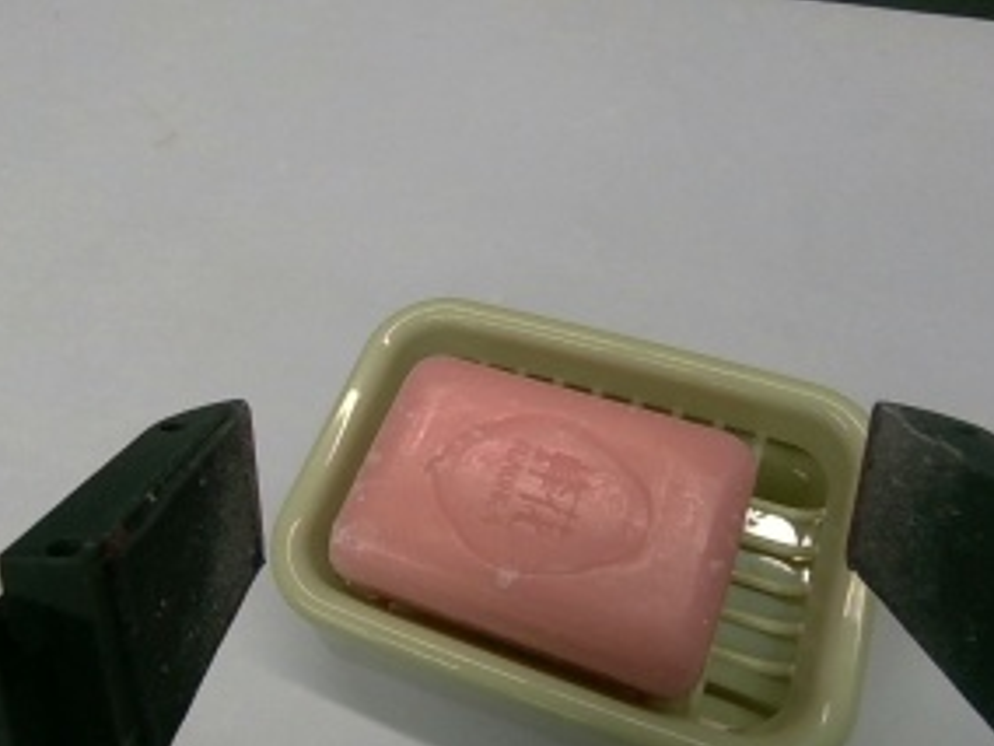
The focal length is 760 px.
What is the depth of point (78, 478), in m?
0.217
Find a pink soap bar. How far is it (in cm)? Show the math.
Pixel: (540, 516)
Edge pixels: (373, 449), (725, 577)
Apparent size = √((725 - 373)² + (577 - 449)²) = 375 px
True size ≈ 7.4 cm
Distance from the camera = focal length × true size / apparent size = 760 × 7.4 / 375 = 15.0 cm
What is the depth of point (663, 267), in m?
0.226
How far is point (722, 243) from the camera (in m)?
0.227
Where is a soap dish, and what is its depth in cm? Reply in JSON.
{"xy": [733, 740], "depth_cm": 13.7}
